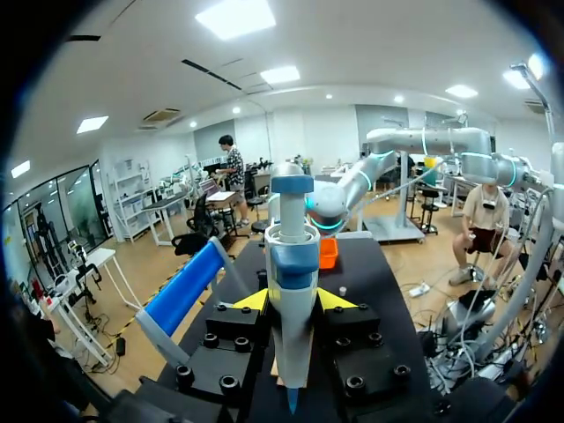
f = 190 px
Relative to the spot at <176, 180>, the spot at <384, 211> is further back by 0.9 meters.
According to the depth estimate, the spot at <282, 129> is 4.9 meters from the camera.
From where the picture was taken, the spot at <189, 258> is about 2.4 meters away.
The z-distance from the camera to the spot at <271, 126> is 5.2 meters.
